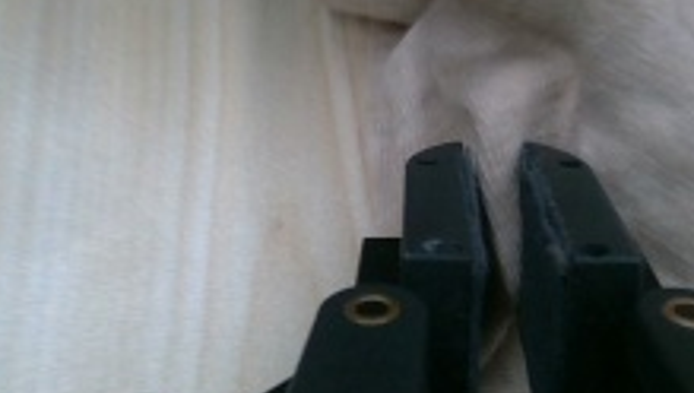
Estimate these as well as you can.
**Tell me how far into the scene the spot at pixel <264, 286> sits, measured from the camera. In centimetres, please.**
11.5

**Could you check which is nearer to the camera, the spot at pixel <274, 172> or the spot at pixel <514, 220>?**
spot at pixel <514, 220>

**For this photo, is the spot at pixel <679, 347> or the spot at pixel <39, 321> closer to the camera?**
spot at pixel <679, 347>

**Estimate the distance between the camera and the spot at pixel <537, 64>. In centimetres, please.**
9.9

